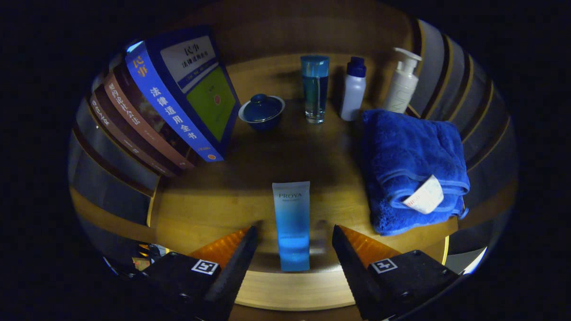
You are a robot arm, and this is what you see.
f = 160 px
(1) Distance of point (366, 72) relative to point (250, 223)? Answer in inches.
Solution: About 14.1 inches.
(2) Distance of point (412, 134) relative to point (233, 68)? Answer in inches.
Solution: About 12.2 inches.
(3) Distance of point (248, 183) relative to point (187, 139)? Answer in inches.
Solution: About 4.5 inches.
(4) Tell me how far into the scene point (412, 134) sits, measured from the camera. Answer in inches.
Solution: About 5.3 inches.
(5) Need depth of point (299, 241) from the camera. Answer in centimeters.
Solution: About 13.9 centimeters.
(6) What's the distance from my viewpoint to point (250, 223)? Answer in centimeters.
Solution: About 17.6 centimeters.
